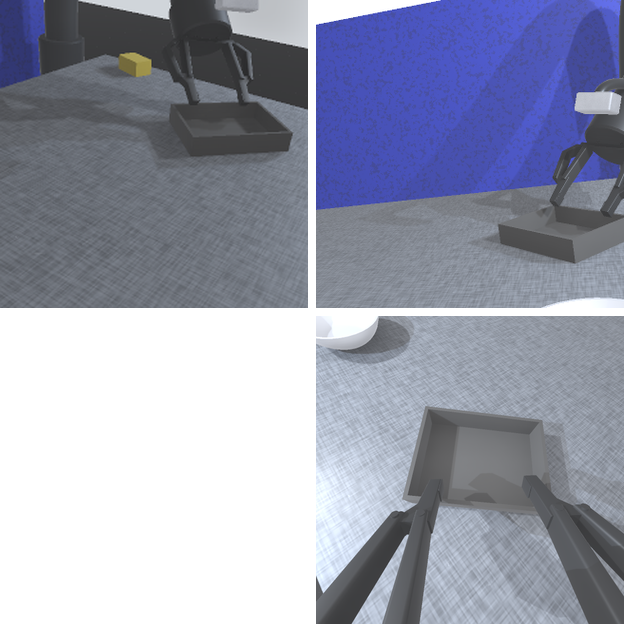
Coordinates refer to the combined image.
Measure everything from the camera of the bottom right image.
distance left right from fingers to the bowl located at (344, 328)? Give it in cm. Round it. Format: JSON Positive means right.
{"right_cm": -20}
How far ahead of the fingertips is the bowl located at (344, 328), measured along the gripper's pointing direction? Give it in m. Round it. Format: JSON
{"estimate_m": 0.21}
